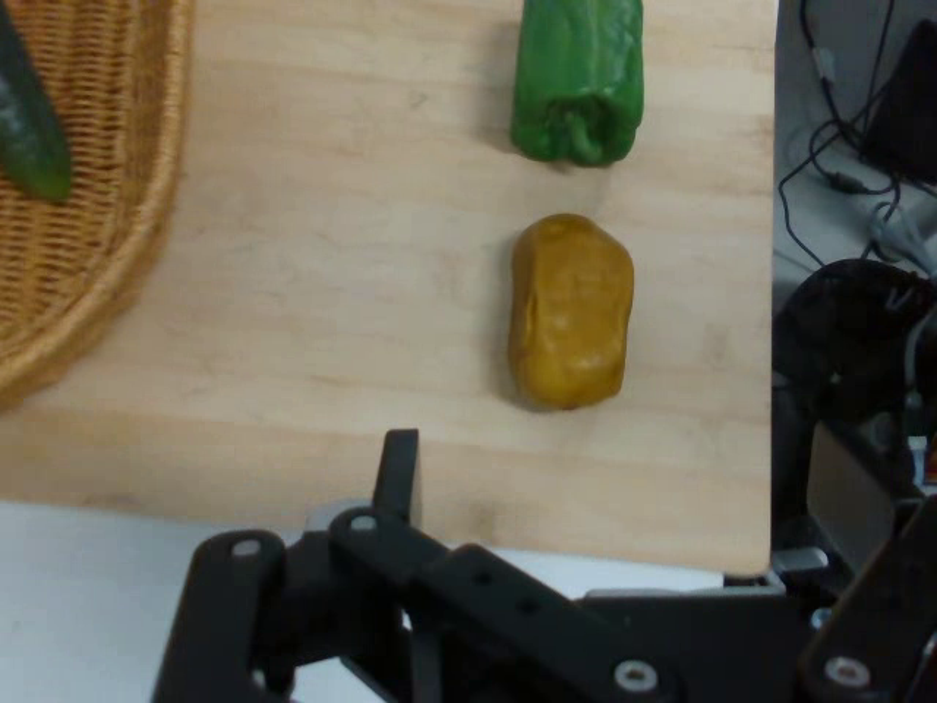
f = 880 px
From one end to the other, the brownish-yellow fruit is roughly 9cm.
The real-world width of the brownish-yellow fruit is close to 5cm.
